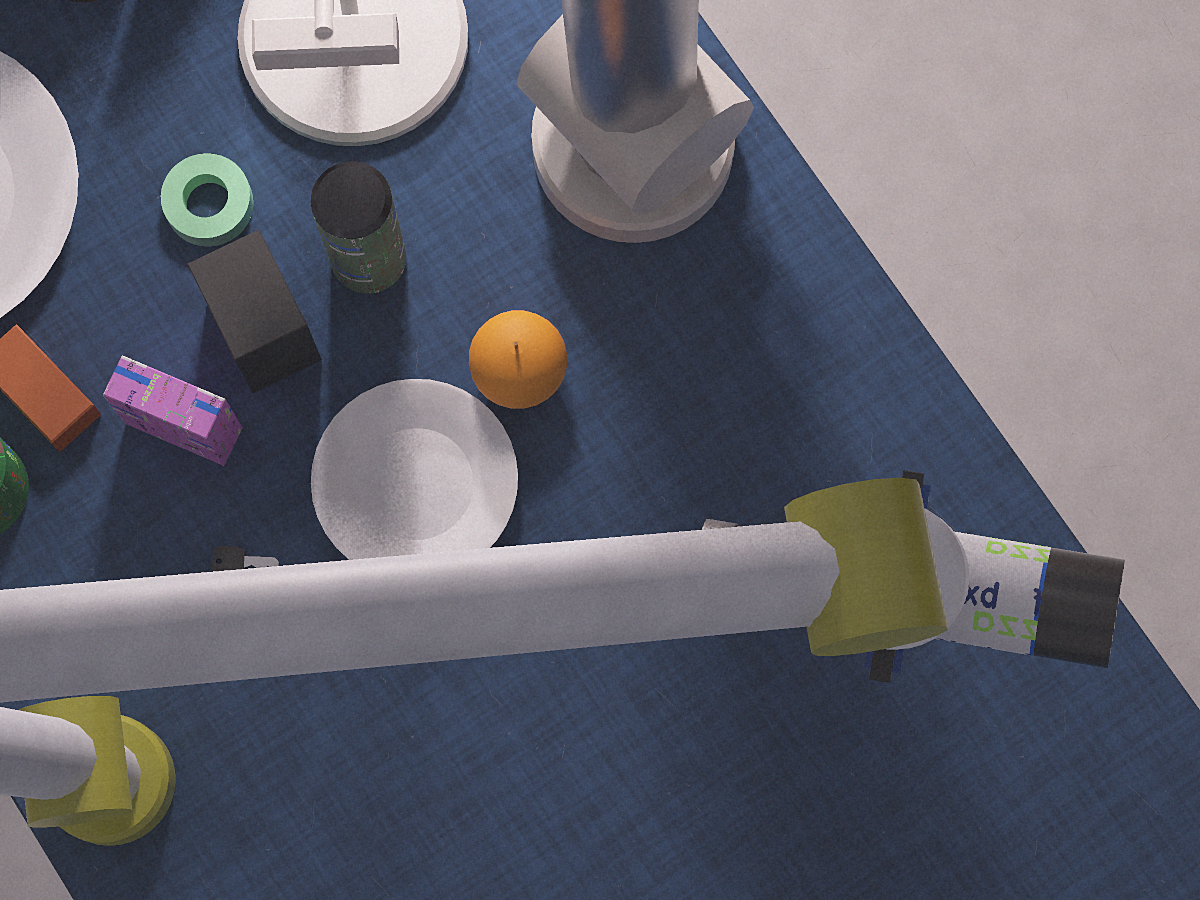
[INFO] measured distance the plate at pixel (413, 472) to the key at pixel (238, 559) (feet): 0.4
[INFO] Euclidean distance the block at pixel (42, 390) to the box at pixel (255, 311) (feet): 0.6
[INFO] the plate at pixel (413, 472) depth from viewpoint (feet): 5.7
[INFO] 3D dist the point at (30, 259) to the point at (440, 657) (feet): 2.4
